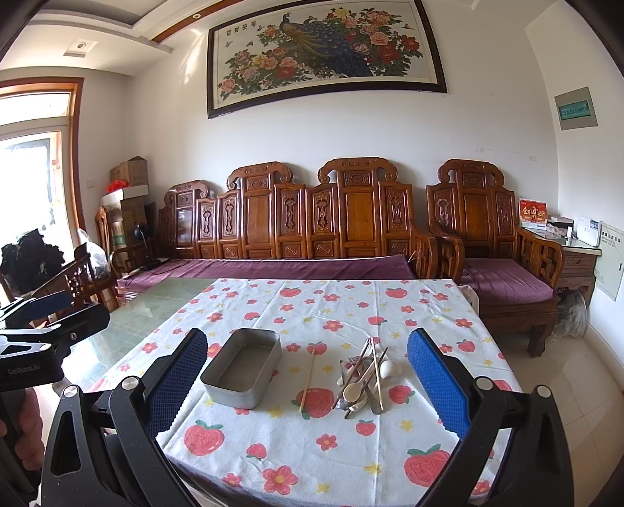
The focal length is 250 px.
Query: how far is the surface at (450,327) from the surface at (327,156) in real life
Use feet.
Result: approx 4.4 ft
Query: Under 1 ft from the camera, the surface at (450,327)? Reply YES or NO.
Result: NO
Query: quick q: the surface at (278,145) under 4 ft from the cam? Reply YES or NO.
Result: NO
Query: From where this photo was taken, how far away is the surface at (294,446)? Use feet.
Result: Close to 1.0 ft.
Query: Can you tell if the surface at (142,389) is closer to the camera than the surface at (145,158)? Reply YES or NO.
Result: YES
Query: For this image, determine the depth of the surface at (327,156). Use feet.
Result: Somewhere near 5.2 ft.
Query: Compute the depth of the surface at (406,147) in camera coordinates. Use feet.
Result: I'd say 4.7 ft.
